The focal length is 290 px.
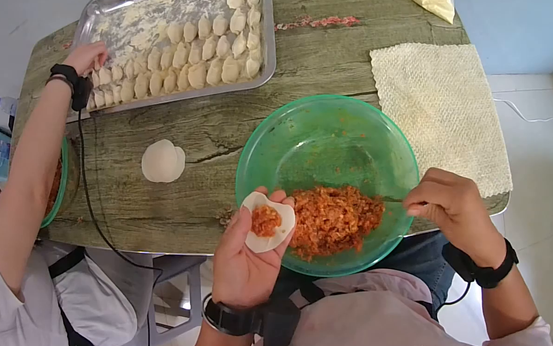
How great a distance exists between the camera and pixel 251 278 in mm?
304

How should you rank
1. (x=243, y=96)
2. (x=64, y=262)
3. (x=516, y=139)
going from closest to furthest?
(x=243, y=96) → (x=64, y=262) → (x=516, y=139)

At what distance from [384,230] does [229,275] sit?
21.1 centimetres

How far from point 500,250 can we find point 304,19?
49.0cm

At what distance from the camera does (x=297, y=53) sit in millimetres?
466

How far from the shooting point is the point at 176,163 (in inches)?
18.42

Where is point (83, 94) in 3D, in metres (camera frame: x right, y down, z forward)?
(-0.373, -0.136, 0.439)

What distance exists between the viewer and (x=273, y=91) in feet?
1.520

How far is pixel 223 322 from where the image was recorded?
27.7 cm

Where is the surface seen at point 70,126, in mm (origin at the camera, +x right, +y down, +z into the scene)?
(-470, -86, 517)

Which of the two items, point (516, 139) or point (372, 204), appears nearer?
point (372, 204)

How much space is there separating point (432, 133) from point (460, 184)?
0.188 meters

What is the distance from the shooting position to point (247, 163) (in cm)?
37.5

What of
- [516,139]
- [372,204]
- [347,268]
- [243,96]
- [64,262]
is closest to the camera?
[347,268]

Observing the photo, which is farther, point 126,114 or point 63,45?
point 63,45

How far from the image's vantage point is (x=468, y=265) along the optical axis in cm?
27.1

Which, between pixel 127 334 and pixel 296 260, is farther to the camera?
pixel 127 334

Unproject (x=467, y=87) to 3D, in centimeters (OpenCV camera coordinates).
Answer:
(34.1, -14.4, 40.7)

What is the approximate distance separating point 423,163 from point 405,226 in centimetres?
12.6

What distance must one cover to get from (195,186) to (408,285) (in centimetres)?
40.2

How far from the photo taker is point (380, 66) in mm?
434

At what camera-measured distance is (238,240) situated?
1.002 ft

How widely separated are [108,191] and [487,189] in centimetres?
68.5
